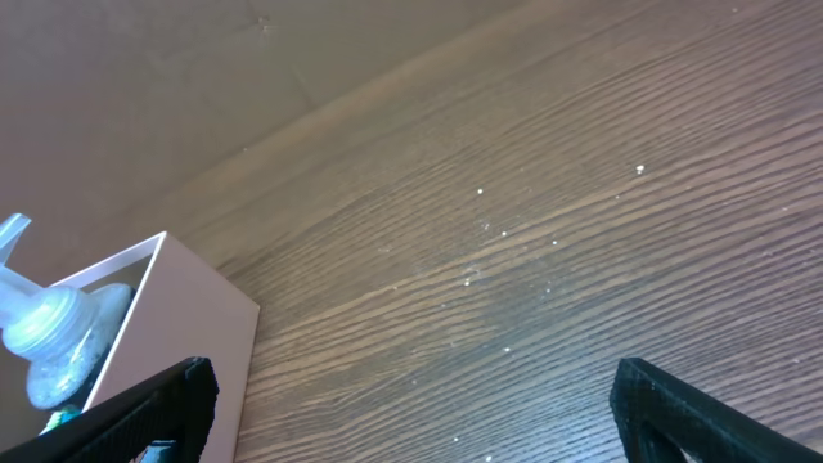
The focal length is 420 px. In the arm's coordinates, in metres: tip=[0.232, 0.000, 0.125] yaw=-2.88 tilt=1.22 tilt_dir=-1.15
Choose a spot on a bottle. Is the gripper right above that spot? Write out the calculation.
Bottle: pixel (52, 327)
Going straight down, the gripper lands: below the image
Error right in the image ≈ -0.226 m
Error up in the image ≈ 0.077 m
Image right, in the arm's axes = (cos(yaw), sin(yaw)) = (cos(-2.88), sin(-2.88)) = (-0.966, -0.259)
Image up, in the arm's axes = (-sin(yaw), cos(yaw)) = (0.259, -0.966)
Move = error right · image right + error up · image up = -0.226 · (-0.966, -0.259) + 0.077 · (0.259, -0.966) = (0.238, -0.016) m
New position = tip + move = (0.232, 0.000) + (0.238, -0.016) = (0.470, -0.016) m
Length of the move = √(0.238² + (-0.016)²) = 0.239 m
Lined up (within 0.02 m)? 0.239 ≥ 0.02, so no
